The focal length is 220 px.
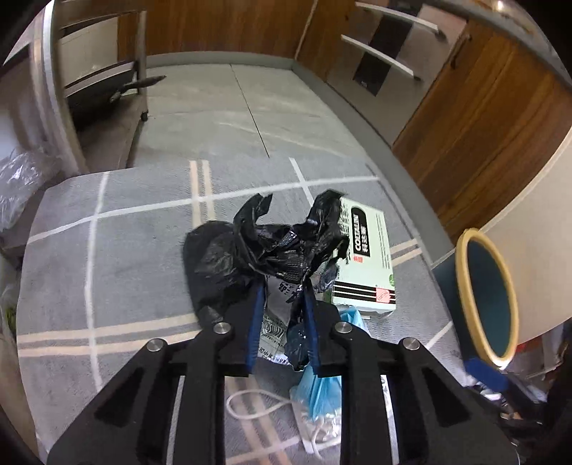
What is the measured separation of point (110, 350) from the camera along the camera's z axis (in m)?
0.117

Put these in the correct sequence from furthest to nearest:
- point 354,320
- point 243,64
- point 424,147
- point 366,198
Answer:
point 243,64
point 424,147
point 366,198
point 354,320

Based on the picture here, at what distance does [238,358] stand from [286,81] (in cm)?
140.7

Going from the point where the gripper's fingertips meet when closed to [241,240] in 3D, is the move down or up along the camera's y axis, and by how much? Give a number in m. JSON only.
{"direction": "up", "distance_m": 0.032}

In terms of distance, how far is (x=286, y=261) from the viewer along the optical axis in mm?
121

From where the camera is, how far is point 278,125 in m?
0.760

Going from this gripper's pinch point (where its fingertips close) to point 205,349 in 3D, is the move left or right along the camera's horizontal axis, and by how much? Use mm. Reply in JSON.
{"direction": "left", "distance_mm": 26}

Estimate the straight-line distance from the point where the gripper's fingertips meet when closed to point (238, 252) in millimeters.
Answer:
36

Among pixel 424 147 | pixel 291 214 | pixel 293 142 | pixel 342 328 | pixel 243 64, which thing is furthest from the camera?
pixel 243 64

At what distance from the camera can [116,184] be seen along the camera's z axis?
0.193 metres

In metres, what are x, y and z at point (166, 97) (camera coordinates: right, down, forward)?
(-0.509, -0.599, 0.719)

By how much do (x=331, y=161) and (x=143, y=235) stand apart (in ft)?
0.866

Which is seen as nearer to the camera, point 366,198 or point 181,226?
point 181,226

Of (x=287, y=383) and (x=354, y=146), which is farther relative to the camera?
(x=354, y=146)

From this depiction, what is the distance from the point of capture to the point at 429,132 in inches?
20.48

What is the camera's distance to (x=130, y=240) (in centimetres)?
17.1

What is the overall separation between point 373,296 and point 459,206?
53.6 cm

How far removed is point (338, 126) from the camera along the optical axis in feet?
2.905

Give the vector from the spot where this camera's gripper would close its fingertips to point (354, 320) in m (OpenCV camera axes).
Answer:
(0.049, 0.024, 0.005)

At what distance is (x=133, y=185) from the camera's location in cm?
19.9

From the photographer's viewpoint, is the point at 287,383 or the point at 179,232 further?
the point at 179,232

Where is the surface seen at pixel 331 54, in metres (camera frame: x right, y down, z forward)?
(0.257, -0.953, 0.852)

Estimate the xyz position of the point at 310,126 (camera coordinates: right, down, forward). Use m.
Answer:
(0.115, -0.443, 0.816)

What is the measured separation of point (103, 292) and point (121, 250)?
4.3 cm

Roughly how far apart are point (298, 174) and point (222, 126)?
21.52 inches

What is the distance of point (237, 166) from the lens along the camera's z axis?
255 millimetres

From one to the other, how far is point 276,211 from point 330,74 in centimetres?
108.9
